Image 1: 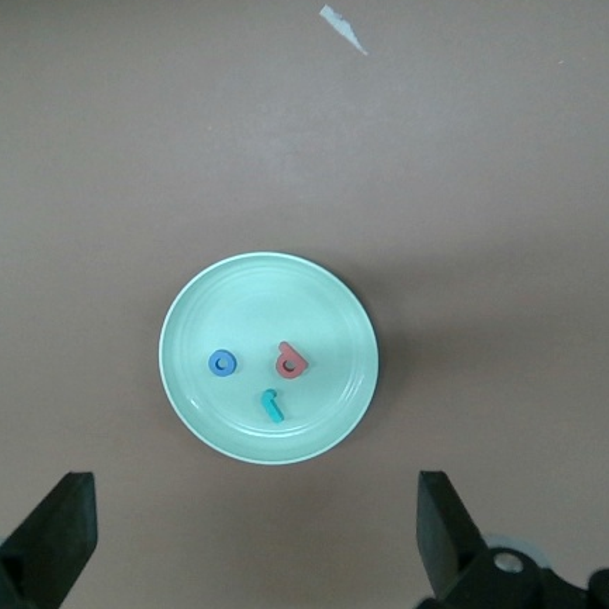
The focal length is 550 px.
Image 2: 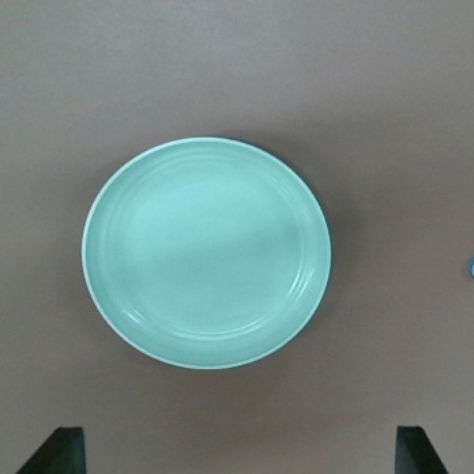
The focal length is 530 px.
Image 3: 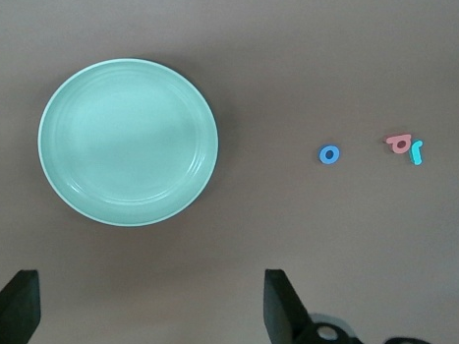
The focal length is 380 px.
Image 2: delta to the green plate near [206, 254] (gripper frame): 5 centimetres left, then 3 centimetres up, then 28 centimetres forward
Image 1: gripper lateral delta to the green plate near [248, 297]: 3 centimetres left
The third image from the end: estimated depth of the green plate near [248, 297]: 50 centimetres
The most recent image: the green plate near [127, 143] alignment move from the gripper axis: 5 centimetres left, then 3 centimetres up
